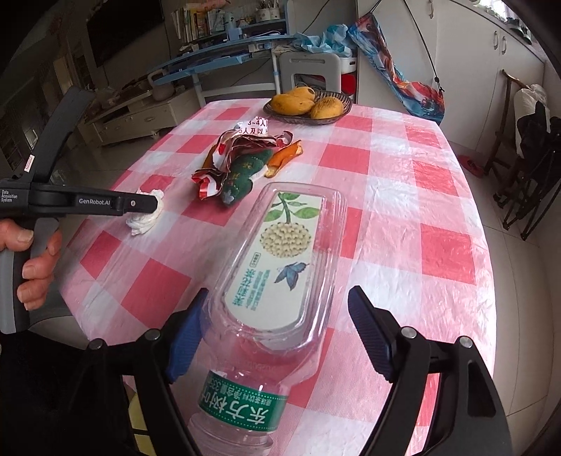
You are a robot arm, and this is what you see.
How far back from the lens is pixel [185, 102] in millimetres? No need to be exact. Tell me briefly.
I'd say 1233 mm.
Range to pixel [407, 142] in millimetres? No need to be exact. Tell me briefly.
Roughly 254 mm from the viewpoint.
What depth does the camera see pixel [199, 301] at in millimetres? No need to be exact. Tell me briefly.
About 101 mm from the camera.
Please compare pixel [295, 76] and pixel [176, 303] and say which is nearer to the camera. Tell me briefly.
Pixel [176, 303] is closer to the camera.
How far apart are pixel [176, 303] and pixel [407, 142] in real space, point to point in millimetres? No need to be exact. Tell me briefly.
Approximately 344 mm.
